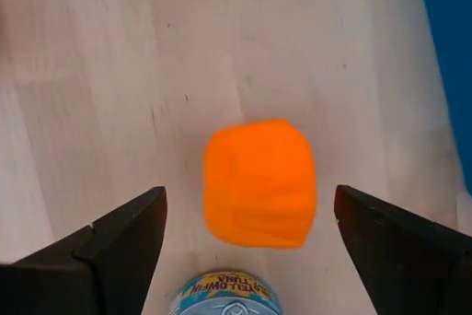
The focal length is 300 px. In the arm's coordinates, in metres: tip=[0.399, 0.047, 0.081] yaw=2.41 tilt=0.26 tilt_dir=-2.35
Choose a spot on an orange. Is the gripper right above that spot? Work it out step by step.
Orange: pixel (260, 193)
Where the gripper would land: (246, 177)
Gap right in the picture ~ 0.007 m
Gap up in the picture ~ -0.007 m
Picture right, in the arm's axes = (cos(yaw), sin(yaw)) = (cos(2.41), sin(2.41)) = (-0.744, 0.668)
Picture up, in the arm's axes = (-sin(yaw), cos(yaw)) = (-0.668, -0.744)
Move = gap right * picture right + gap up * picture up = 0.007 * (-0.744, 0.668) + (-0.007) * (-0.668, -0.744) = (-0.001, 0.010) m
New position = tip + move = (0.399, 0.047) + (-0.001, 0.010) = (0.398, 0.057) m
Distance to move = sqrt((-0.001)**2 + 0.010**2) = 0.010 m
Lined up (within 0.02 m)? 0.010 < 0.02, so yes
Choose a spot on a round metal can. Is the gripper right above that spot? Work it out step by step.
Round metal can: pixel (225, 292)
Where the gripper would land: (246, 177)
Gap right in the picture ~ -0.010 m
Gap up in the picture ~ -0.079 m
Picture right, in the arm's axes = (cos(yaw), sin(yaw)) = (cos(2.41), sin(2.41)) = (-0.744, 0.668)
Picture up, in the arm's axes = (-sin(yaw), cos(yaw)) = (-0.668, -0.744)
Move = gap right * picture right + gap up * picture up = -0.010 * (-0.744, 0.668) + (-0.079) * (-0.668, -0.744) = (0.060, 0.052) m
New position = tip + move = (0.399, 0.047) + (0.060, 0.052) = (0.459, 0.099) m
Distance to move = sqrt(0.060**2 + 0.052**2) = 0.079 m
Lined up (within 0.02 m)? 0.079 >= 0.02, so no
